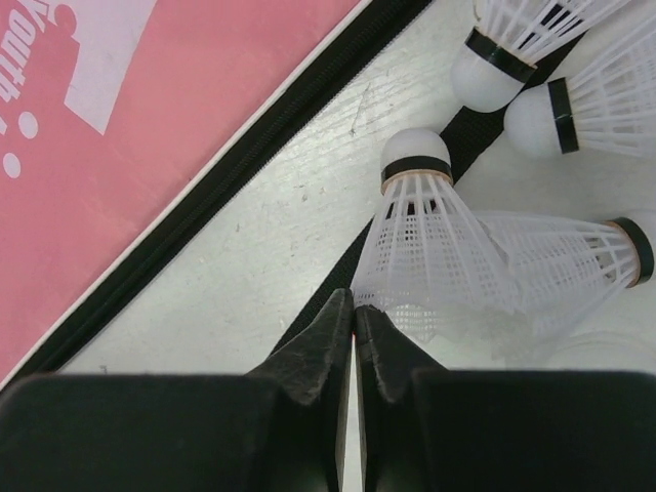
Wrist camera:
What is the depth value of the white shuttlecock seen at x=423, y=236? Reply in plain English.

The white shuttlecock seen at x=423, y=236 sits 14.6 centimeters from the camera.

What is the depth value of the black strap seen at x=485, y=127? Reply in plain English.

The black strap seen at x=485, y=127 sits 17.1 centimeters from the camera.

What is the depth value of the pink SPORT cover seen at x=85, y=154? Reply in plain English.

The pink SPORT cover seen at x=85, y=154 sits 20.3 centimeters from the camera.

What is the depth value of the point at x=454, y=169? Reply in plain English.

The point at x=454, y=169 sits 17.8 centimeters from the camera.

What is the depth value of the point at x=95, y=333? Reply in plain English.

The point at x=95, y=333 sits 24.5 centimeters from the camera.

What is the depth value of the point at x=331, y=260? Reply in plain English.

The point at x=331, y=260 sits 20.3 centimeters from the camera.

